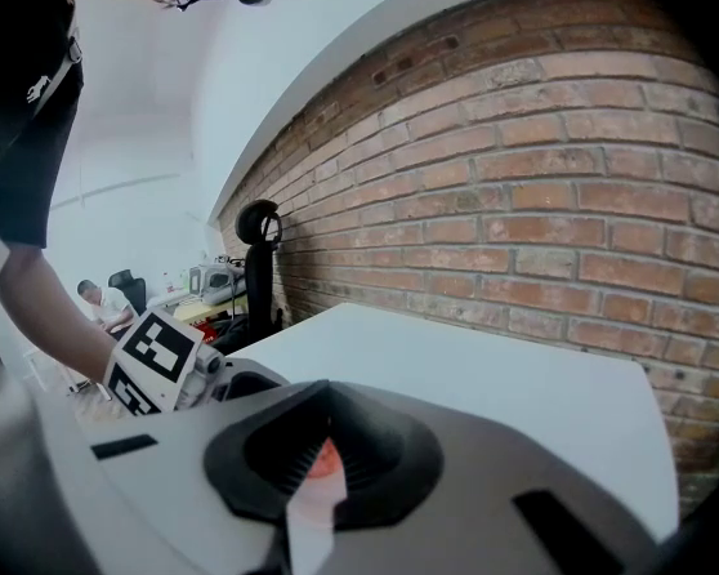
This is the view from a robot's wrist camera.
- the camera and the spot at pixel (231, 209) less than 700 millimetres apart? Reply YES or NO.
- NO
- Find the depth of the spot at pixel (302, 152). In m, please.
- Around 0.606 metres.
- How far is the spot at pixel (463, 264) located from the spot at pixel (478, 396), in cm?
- Estimated: 25.5 centimetres.
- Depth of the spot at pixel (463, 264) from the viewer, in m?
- I'd estimate 0.391 metres.
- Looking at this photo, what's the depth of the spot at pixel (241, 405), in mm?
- 69 millimetres or so.
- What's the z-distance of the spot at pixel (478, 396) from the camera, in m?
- Around 0.247 metres.
